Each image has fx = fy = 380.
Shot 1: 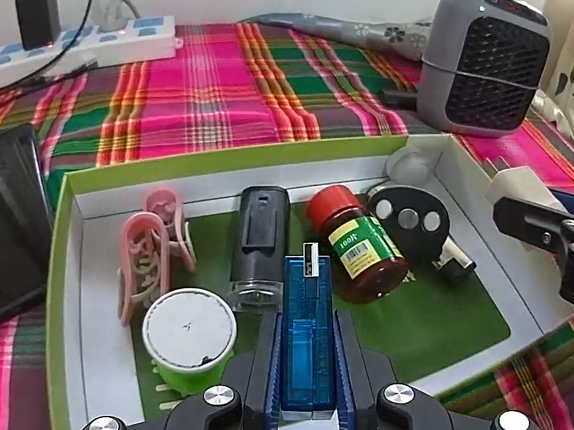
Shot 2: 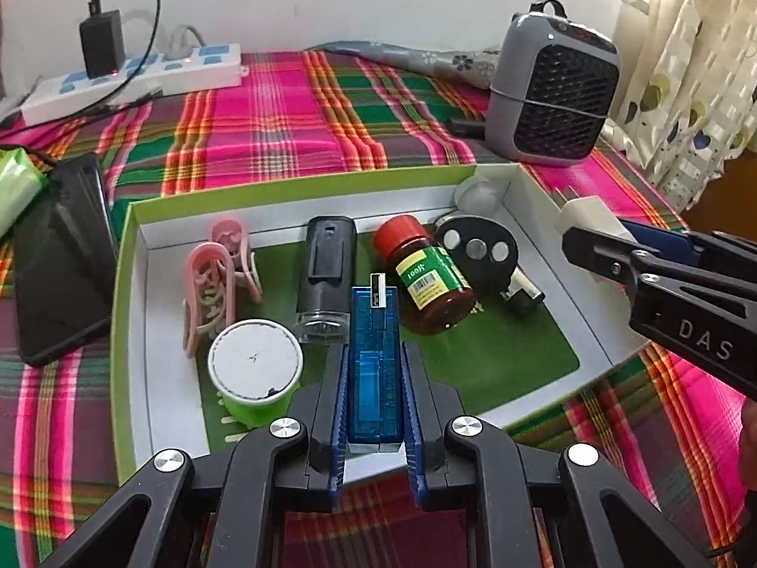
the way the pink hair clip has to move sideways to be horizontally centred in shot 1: right.
